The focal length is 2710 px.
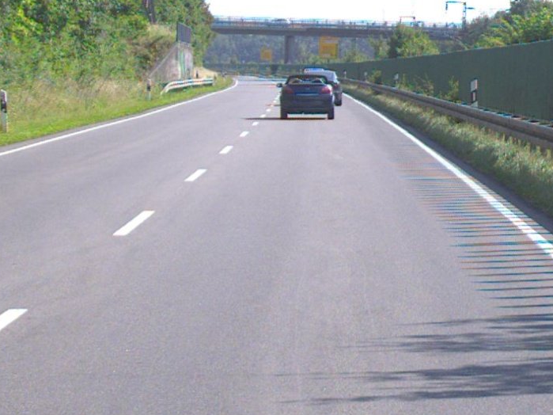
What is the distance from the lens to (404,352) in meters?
14.6

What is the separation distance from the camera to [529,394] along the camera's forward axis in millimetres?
12917

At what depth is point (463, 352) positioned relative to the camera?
48.7ft

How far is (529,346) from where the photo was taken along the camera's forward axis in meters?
15.0

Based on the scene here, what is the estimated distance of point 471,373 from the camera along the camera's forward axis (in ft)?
44.7

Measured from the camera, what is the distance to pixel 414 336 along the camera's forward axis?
1542 cm
